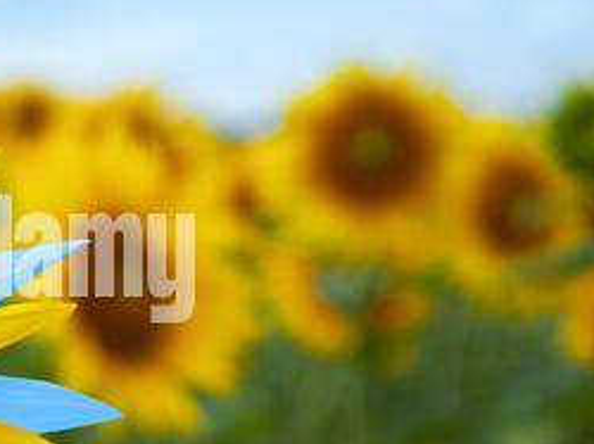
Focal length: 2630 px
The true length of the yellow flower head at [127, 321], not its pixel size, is 0.7 feet.
